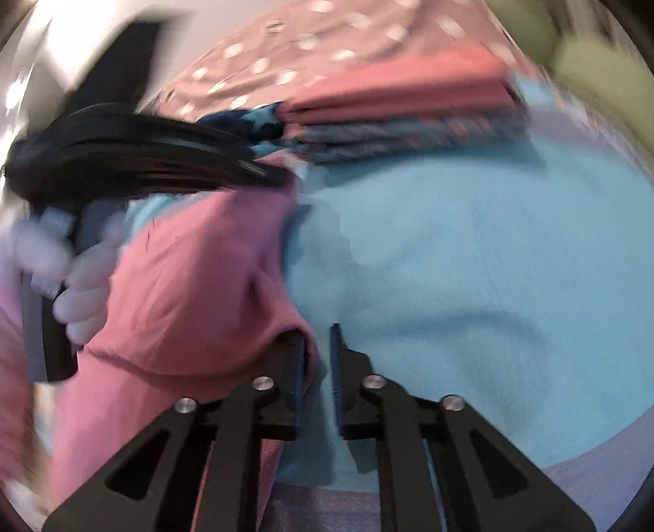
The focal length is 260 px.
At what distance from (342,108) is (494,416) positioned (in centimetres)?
21.7

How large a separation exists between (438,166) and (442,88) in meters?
0.06

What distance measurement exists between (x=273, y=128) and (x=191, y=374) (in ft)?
1.20

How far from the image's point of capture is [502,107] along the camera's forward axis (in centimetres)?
13.8

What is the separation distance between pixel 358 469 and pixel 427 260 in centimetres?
10.8

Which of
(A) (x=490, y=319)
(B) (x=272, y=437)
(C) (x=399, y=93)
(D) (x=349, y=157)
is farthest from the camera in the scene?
(D) (x=349, y=157)

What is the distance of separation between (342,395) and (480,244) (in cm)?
10.8

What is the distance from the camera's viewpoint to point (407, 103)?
161mm

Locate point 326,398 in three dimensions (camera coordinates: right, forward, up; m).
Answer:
(0.000, 0.106, -0.060)

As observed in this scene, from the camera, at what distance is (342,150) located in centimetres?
19.8

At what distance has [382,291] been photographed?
5.19 inches

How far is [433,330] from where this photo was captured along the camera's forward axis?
0.356 ft

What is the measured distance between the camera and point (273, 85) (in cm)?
71.2

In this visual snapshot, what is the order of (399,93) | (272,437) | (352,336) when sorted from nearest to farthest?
(272,437), (352,336), (399,93)

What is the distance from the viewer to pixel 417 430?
55 mm

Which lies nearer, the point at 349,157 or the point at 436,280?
the point at 436,280

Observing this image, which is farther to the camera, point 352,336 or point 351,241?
point 351,241

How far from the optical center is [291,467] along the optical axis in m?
0.09

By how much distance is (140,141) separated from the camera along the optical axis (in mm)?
61

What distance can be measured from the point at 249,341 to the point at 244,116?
13.45 inches

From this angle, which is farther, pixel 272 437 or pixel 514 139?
pixel 514 139

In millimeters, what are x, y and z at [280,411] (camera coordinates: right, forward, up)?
(-14, 69, -44)

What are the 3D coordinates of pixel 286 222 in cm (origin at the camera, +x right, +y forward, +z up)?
(-3.3, 20.3, 3.5)
